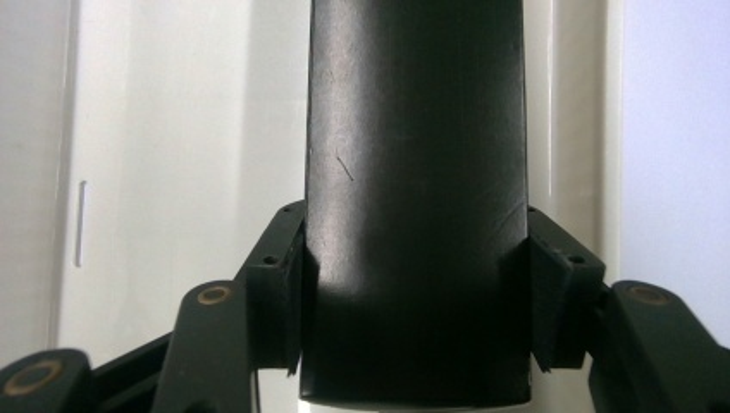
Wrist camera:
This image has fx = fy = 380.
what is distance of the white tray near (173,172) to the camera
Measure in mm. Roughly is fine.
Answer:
150 millimeters
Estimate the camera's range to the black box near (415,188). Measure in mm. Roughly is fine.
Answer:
82 millimeters
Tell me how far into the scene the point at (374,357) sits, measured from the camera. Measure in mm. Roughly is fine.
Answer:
80 millimeters
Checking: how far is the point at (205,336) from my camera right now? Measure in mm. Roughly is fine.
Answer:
58 millimeters
